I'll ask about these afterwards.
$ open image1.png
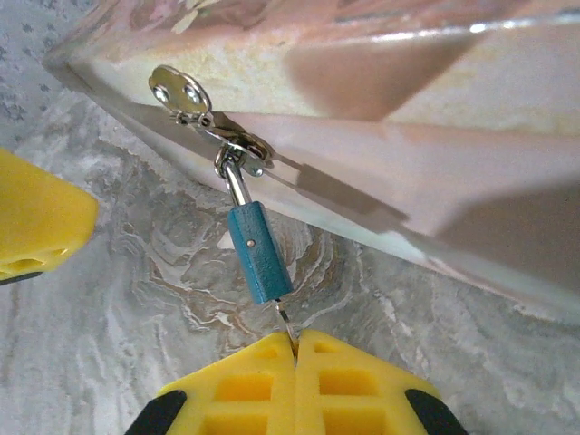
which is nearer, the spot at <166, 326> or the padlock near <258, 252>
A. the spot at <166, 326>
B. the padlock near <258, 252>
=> B. the padlock near <258, 252>
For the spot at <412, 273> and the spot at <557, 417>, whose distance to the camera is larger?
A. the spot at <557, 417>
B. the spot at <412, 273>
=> B. the spot at <412, 273>
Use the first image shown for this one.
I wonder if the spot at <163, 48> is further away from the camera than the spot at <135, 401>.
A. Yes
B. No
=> B. No
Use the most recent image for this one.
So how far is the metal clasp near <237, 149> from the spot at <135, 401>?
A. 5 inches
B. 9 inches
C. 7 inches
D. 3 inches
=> A. 5 inches
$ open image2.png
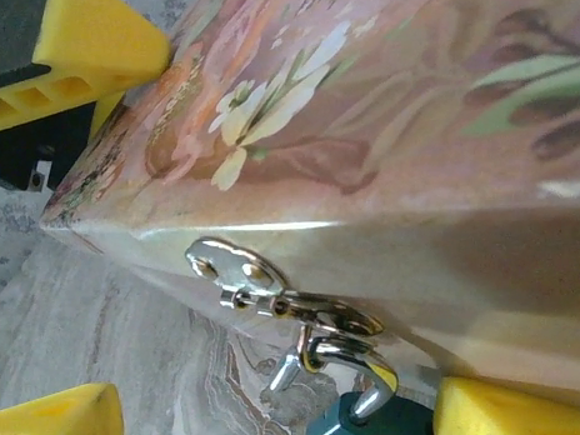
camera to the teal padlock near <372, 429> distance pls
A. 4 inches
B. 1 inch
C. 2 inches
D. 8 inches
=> A. 4 inches
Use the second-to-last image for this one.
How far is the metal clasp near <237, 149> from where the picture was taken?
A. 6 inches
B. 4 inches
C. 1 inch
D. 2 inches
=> B. 4 inches
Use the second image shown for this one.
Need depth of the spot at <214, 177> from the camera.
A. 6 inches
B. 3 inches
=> B. 3 inches
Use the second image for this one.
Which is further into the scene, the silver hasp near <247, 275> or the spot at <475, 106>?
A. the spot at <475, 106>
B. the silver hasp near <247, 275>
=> B. the silver hasp near <247, 275>
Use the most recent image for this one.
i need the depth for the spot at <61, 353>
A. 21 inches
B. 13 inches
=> B. 13 inches
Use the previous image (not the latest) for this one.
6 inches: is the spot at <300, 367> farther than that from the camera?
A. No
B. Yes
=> A. No
